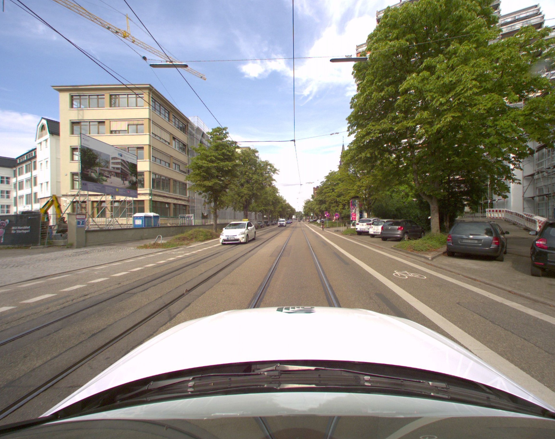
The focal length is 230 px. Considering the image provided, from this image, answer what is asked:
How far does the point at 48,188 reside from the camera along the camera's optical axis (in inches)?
1798

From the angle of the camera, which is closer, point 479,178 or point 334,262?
point 334,262

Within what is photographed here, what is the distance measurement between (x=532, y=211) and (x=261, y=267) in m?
27.8

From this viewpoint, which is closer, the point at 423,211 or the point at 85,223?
the point at 85,223

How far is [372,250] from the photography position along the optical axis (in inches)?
444

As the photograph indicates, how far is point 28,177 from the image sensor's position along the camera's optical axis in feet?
209

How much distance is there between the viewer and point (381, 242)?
1457 cm

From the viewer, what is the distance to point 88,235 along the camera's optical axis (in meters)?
14.9

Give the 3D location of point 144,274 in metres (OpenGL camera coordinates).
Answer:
(-3.90, -1.60, -7.16)

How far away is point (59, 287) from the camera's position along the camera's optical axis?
5.98 m

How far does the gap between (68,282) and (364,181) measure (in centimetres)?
2405

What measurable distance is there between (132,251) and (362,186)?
2281cm

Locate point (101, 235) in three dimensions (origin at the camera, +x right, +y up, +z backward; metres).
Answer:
(-11.31, -1.04, -15.77)

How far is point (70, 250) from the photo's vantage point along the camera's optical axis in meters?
13.2

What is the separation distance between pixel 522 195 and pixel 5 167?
112m

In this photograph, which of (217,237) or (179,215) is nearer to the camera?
(217,237)

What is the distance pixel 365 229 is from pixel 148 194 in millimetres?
30792

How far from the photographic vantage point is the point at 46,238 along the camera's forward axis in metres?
16.4

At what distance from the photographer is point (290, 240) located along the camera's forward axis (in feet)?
57.3

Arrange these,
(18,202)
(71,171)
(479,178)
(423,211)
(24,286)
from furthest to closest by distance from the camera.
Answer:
(18,202), (71,171), (423,211), (479,178), (24,286)

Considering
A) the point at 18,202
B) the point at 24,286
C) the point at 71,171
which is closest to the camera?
the point at 24,286

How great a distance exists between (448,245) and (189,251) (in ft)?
38.9

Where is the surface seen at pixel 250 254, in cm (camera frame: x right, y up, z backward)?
(-117, -152, -1029)
